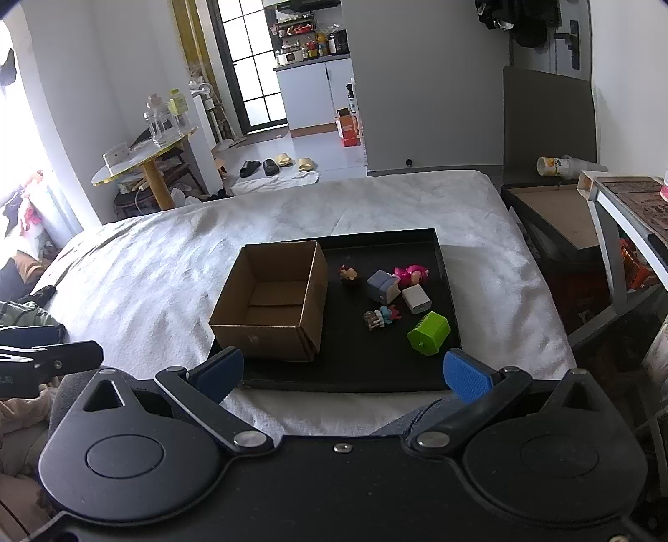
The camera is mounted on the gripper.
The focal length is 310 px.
distance camera the spot at pixel [199, 86]
(in m) 2.67
Depth reading at the spot at pixel [109, 319]? (in m) 0.65
Report the depth value at the spot at pixel [443, 533]. (in m) 0.03
What distance is there between the spot at pixel [163, 213] and the spot at pixel [199, 86]? (in m) 2.60
Who's closer to the camera, the spot at pixel [135, 183] or the spot at pixel [163, 213]? spot at pixel [163, 213]
What's the distance from my viewpoint to the spot at pixel [199, 42]? (in m) 2.49
Would the spot at pixel [146, 54] be more than 0.65 m from the camera in this shot? yep
